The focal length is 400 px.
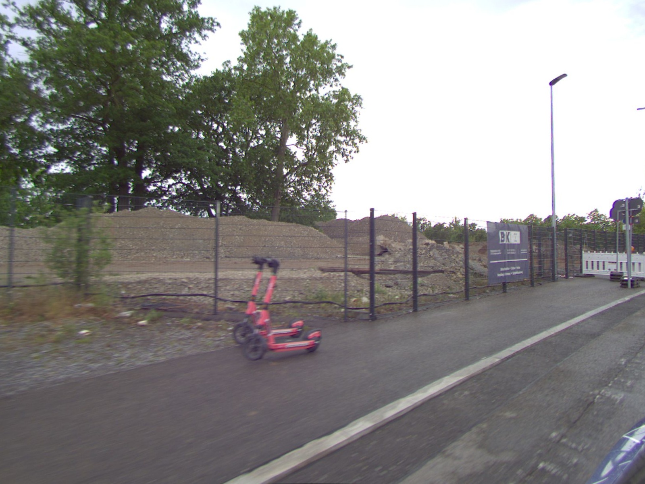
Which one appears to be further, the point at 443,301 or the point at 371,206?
the point at 443,301

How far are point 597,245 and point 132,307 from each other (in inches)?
855

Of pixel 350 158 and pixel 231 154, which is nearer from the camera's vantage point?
pixel 350 158

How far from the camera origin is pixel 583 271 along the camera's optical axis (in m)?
18.5

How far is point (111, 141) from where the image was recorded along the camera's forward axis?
2496cm

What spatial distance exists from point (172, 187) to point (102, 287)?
3079 centimetres

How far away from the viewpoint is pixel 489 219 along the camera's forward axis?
11.5 m

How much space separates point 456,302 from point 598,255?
458 inches

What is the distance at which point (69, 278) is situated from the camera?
7007 mm

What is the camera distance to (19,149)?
107 feet

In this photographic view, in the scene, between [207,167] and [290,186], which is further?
[290,186]

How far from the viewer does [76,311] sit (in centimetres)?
669

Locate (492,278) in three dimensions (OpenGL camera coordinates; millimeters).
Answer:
(4783, -973, -11440)

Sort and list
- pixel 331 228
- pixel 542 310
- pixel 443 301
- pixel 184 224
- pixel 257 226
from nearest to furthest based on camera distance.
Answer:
pixel 542 310, pixel 443 301, pixel 184 224, pixel 257 226, pixel 331 228

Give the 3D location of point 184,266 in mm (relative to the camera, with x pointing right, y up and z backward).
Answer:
(-4803, -805, -13766)

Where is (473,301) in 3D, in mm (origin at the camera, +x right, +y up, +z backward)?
(3707, -1405, -9932)

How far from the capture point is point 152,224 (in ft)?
74.0

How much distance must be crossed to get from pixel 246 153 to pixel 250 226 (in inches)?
467

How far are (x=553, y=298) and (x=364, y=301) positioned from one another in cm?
516

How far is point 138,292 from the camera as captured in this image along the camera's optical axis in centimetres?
852

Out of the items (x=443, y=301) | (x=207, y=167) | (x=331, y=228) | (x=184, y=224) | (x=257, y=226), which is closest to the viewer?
(x=443, y=301)

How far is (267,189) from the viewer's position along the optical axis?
40.2m

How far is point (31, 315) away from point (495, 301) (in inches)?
374
